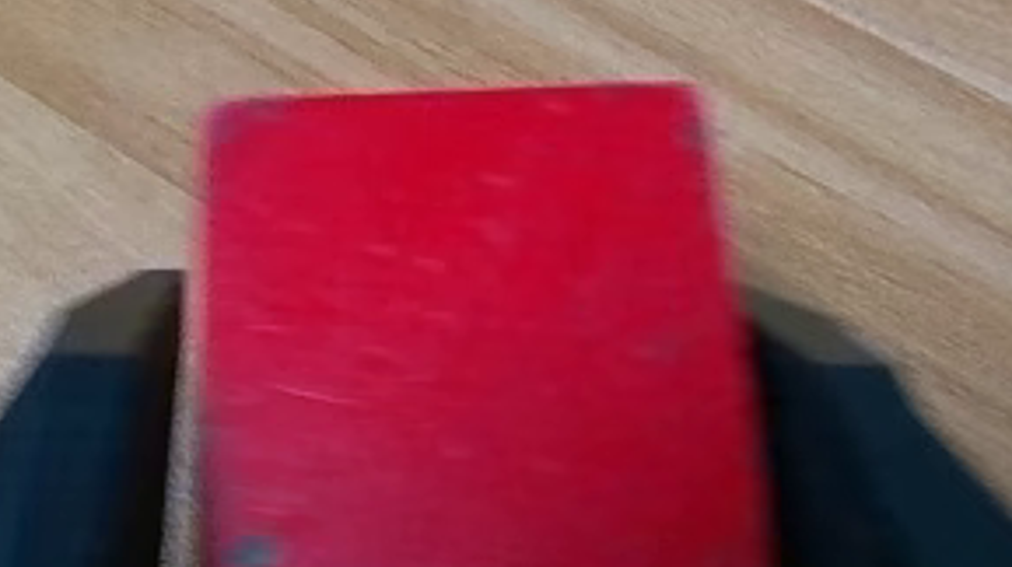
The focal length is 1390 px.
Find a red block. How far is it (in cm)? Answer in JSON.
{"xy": [484, 428], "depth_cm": 9.6}
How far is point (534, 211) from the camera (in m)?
0.10
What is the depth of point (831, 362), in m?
0.10
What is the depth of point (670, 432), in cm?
9.6
